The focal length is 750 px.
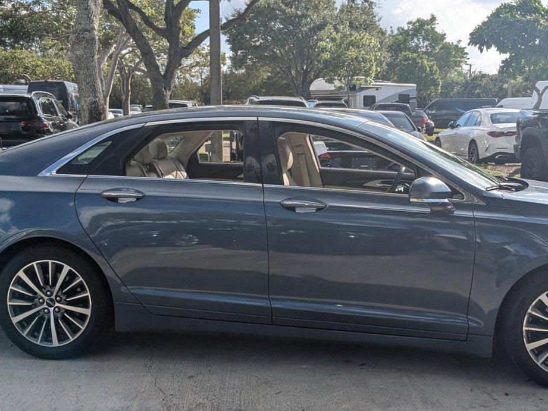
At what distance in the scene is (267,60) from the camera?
54224mm

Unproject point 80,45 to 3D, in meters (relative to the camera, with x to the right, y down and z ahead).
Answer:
(-3.32, -2.75, 13.11)

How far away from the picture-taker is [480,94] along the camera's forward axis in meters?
78.5

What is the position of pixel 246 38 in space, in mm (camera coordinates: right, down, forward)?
(-1758, -10898, 49041)

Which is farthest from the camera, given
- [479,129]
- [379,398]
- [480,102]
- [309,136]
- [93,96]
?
[480,102]

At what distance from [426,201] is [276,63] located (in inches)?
2043

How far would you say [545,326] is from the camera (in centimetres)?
414

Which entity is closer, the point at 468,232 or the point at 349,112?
the point at 468,232

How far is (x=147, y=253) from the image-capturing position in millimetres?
4553

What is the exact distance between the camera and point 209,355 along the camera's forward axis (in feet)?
16.1

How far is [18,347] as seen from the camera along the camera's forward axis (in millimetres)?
4919

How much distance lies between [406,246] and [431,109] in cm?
4333

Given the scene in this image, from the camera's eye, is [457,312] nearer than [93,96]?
Yes

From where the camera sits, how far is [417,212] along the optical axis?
428 centimetres

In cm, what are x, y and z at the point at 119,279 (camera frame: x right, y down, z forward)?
(-93, 45, 461)

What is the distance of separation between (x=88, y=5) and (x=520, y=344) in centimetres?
1078

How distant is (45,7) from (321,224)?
109 ft

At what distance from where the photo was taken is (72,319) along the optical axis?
15.5 feet

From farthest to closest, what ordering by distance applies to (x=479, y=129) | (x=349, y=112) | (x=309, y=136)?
(x=479, y=129)
(x=349, y=112)
(x=309, y=136)

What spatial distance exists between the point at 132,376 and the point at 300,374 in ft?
3.27

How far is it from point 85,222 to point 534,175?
9497 mm

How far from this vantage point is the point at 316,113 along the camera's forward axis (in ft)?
15.5

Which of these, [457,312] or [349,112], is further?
[349,112]
